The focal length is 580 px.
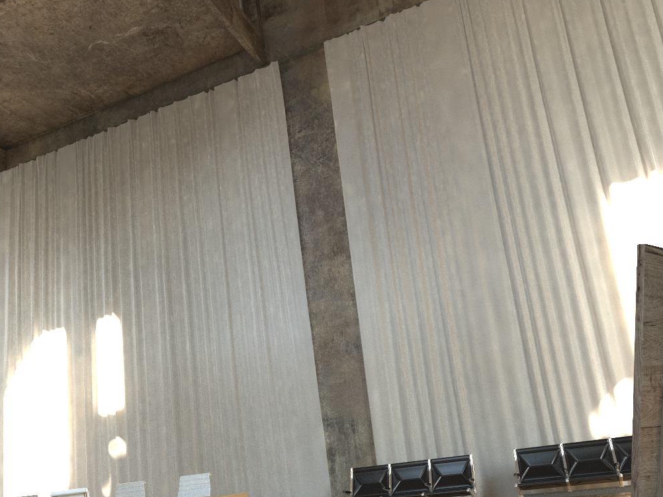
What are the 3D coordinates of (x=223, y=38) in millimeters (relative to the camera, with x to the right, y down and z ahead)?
(-2154, -4129, 12238)

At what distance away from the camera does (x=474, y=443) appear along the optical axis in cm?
855

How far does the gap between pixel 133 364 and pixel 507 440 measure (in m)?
7.27

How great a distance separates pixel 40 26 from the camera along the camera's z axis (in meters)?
11.3

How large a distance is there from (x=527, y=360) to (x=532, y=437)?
1136 millimetres

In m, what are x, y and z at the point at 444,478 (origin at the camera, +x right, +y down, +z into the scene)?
(1.59, 3.19, 7.77)

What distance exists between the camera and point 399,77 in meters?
10.8

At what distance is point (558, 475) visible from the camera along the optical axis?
284 inches

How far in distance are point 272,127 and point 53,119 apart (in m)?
5.81

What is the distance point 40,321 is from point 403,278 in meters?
8.31

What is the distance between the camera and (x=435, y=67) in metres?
10.6

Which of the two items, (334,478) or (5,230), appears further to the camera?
(5,230)

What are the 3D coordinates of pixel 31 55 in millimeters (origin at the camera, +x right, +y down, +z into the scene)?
(-5882, -3732, 12000)

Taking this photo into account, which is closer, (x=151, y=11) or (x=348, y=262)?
(x=348, y=262)

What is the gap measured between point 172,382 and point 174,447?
1215 mm

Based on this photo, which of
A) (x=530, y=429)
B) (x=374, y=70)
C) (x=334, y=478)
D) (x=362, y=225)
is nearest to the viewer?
(x=530, y=429)

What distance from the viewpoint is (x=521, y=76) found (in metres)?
9.97

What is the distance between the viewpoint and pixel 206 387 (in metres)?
10.6

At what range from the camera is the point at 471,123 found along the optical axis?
395 inches

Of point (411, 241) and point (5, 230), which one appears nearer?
point (411, 241)

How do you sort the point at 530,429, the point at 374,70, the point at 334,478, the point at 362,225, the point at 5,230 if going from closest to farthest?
1. the point at 530,429
2. the point at 334,478
3. the point at 362,225
4. the point at 374,70
5. the point at 5,230

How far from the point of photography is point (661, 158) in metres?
8.74

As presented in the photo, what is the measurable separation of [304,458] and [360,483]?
1571 mm
